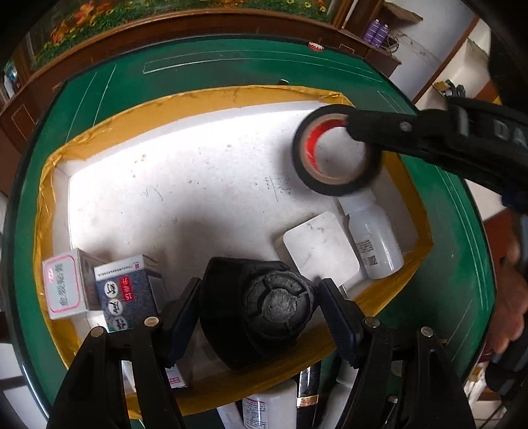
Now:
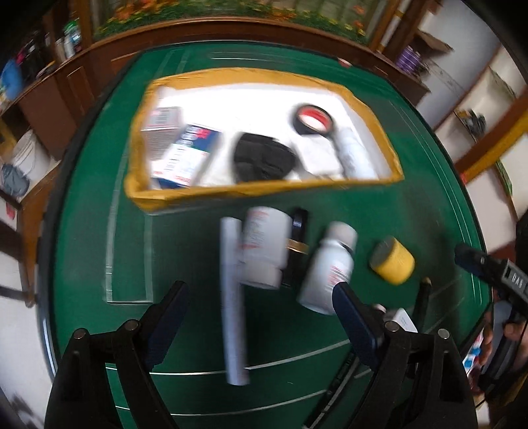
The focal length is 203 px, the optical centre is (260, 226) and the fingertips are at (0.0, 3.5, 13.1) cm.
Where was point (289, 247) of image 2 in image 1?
[300, 405]
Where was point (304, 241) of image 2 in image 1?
[317, 388]
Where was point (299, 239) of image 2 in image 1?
[311, 391]
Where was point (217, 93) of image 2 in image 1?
[143, 148]
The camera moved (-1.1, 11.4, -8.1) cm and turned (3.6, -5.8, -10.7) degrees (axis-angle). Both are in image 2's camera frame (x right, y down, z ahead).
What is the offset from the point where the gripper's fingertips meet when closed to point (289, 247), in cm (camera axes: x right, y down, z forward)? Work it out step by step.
Match in image 1: (300, 405)
Lens distortion: too large to triangulate
Estimated depth ≈ 17.1 cm
Right of the camera = (x - centre x) * depth / focal length = (289 - 260) * 17.1 / 203 = 2.4 cm
Down from the camera = (y - centre y) * depth / focal length = (247 - 226) * 17.1 / 203 = 1.8 cm
From the fingertips = (right, down, depth) - fingertips = (2.4, 1.8, 17.1) - (0.0, 3.5, 13.1) = (2.4, -1.7, 4.0) cm
If I closed now, would that point be between the fingertips? no
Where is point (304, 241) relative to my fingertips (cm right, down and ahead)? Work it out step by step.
Match in image 1: (317, 388)
Lens distortion: too large to triangulate
Estimated depth ≈ 17.9 cm
Right of the camera = (x - centre x) * depth / focal length = (304 - 260) * 17.9 / 203 = 3.9 cm
Down from the camera = (y - centre y) * depth / focal length = (241 - 226) * 17.9 / 203 = 1.3 cm
From the fingertips = (right, down, depth) - fingertips = (3.9, 1.3, 17.9) - (0.0, 3.5, 13.1) = (3.9, -2.2, 4.8) cm
If I closed now, would that point be between the fingertips? no
